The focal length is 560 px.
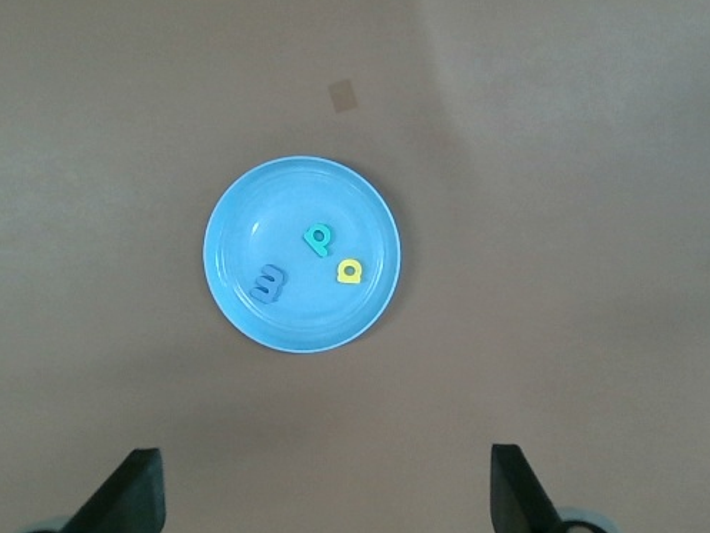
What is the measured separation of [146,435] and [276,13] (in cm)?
46.6

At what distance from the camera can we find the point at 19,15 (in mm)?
563

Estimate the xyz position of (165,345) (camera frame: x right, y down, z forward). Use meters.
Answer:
(-0.202, 0.084, 0.596)

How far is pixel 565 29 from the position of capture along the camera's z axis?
54.3cm

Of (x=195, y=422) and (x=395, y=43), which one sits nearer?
(x=395, y=43)

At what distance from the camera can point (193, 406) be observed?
23.71 inches

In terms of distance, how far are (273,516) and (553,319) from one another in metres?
0.369

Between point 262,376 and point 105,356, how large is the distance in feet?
0.561

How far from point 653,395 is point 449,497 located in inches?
9.57

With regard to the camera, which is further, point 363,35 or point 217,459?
point 217,459

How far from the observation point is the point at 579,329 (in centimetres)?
57.6

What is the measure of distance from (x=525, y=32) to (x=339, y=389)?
0.415 m

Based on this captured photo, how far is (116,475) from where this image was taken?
136 mm

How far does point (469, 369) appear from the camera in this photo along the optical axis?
0.586 meters

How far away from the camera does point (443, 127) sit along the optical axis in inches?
22.02

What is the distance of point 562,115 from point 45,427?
644 millimetres

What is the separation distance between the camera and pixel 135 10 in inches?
21.98

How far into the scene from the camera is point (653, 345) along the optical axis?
57.5 centimetres

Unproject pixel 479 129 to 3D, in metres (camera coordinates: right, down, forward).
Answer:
(0.127, -0.140, 0.558)

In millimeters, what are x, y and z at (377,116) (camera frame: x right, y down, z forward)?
(24, -153, 561)
